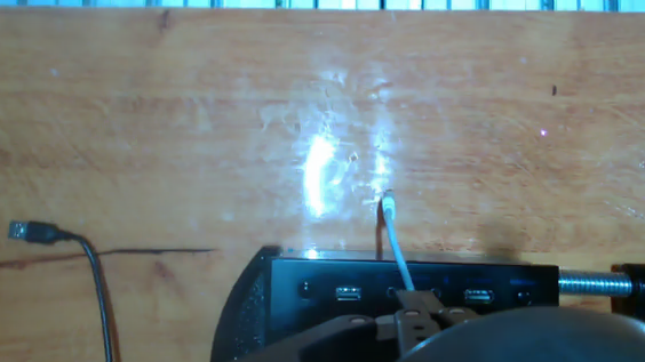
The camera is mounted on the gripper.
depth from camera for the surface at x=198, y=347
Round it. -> approximately 13 inches
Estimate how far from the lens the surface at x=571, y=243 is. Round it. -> approximately 14 inches
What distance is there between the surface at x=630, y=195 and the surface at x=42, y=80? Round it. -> approximately 16 inches
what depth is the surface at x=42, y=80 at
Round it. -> approximately 14 inches
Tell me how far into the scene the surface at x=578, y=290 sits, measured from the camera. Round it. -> approximately 13 inches
